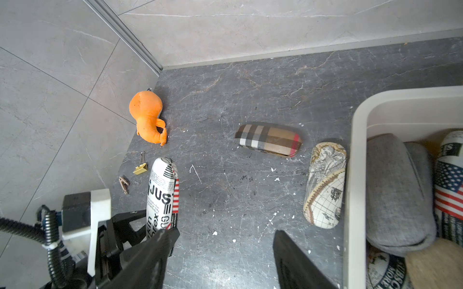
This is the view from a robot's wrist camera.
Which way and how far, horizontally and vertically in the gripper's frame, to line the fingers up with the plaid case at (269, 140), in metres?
Right 0.107 m / down 0.075 m
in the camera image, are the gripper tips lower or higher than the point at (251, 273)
Higher
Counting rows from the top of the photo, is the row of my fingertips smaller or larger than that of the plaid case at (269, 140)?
Larger
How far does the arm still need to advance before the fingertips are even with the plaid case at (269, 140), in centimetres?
28.9 cm
